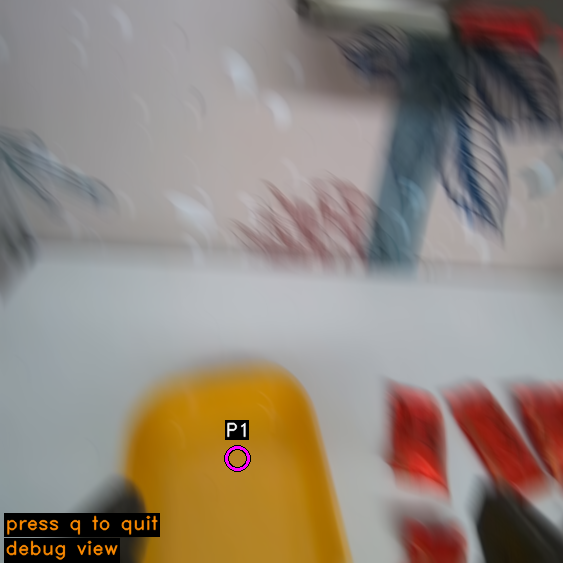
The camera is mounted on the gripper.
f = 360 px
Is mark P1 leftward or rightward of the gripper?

left

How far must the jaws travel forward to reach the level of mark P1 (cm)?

19.4

